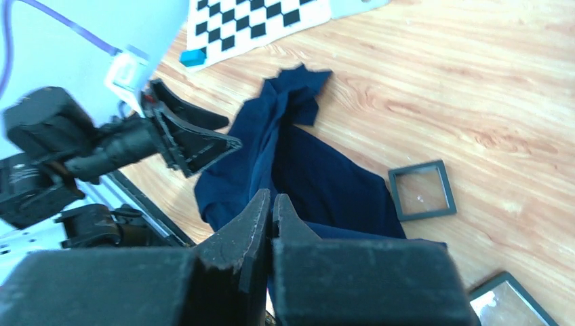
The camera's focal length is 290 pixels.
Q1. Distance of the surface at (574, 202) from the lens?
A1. 12.7 in.

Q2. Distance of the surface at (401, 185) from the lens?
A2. 15.8 in.

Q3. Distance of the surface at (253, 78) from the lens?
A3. 22.4 in.

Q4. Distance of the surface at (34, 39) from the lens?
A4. 21.7 in.

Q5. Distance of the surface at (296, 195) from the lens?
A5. 17.6 in.

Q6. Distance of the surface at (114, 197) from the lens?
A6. 25.2 in.

